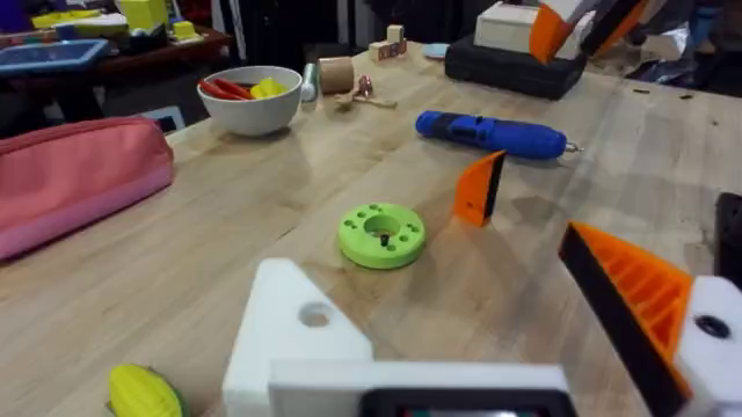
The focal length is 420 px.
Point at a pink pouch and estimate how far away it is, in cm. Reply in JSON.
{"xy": [81, 168], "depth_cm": 46.3}
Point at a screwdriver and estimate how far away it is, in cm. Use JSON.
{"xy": [529, 140], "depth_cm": 55.3}
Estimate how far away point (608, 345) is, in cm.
33.9
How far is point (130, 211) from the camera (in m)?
0.49
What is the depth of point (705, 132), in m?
0.64
